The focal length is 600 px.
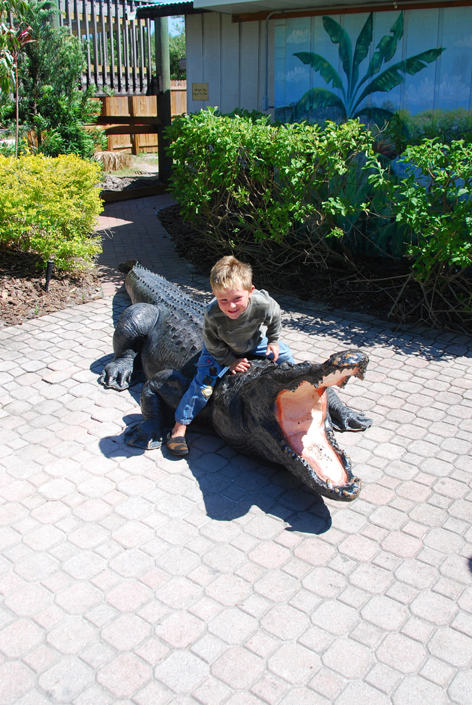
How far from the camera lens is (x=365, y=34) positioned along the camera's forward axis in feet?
23.9

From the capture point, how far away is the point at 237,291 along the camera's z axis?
3.57 m

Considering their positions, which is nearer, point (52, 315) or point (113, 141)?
point (52, 315)

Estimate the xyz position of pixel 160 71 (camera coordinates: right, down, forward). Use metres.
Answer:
(-1.64, -6.08, 12.74)

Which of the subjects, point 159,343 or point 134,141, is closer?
point 159,343

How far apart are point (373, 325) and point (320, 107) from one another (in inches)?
134

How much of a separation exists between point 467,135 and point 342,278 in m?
2.05

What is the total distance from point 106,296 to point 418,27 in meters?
4.86

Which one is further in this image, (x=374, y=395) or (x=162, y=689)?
(x=374, y=395)

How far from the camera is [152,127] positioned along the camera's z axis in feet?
46.4

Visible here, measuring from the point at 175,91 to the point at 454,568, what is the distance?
1890 centimetres

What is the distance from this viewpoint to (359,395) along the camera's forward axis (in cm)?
485

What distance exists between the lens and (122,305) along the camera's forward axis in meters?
6.83

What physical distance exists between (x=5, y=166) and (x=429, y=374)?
17.4ft

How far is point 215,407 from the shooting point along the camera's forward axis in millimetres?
4038

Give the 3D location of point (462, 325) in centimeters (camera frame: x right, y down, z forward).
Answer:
(233, -28, 617)

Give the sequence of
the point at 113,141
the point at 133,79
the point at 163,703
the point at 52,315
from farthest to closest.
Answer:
the point at 113,141 → the point at 133,79 → the point at 52,315 → the point at 163,703

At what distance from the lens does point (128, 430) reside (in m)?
4.30

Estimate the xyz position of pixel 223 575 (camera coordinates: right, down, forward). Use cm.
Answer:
(-6, 112, 310)

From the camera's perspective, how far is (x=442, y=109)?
6.94 meters

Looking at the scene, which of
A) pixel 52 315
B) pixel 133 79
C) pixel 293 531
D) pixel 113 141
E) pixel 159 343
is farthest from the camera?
pixel 113 141

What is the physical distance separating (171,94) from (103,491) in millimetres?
18065

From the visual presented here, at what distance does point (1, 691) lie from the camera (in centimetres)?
250
